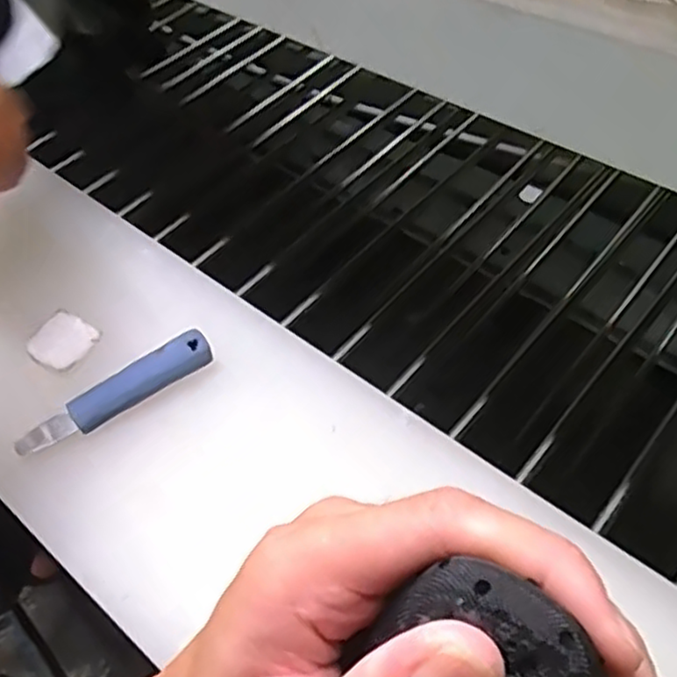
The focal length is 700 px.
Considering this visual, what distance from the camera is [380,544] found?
0.176 meters

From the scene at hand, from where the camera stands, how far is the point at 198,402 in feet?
1.797

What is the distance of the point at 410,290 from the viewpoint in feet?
2.215

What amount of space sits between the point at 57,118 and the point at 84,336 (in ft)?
1.276

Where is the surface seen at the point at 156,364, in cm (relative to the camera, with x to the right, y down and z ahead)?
(-14.1, 2.0, 54.5)

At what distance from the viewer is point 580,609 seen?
0.163m

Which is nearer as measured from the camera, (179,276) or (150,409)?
(150,409)

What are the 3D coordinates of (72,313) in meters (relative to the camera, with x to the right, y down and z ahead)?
(-0.236, -0.022, 0.624)

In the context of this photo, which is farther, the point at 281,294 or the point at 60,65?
the point at 60,65

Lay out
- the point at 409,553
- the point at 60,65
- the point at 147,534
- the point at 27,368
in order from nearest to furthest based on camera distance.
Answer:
the point at 409,553 < the point at 147,534 < the point at 27,368 < the point at 60,65

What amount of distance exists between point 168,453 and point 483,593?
0.413 m

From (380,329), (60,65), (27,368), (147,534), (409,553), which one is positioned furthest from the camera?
(60,65)

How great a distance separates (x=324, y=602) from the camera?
7.05 inches

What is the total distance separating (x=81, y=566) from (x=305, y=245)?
0.365 m

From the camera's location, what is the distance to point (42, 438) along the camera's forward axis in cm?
52.3

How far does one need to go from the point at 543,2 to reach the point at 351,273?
0.412 metres

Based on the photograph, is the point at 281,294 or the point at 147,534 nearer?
the point at 147,534

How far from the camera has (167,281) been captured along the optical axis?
63.1 cm

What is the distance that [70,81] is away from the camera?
0.802 m

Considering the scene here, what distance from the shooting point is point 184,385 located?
550 millimetres

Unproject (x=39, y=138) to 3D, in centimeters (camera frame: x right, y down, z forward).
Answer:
(-36.5, -24.5, 86.1)

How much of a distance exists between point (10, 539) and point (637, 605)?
64.7 cm

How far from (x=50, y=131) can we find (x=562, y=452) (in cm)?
71.1
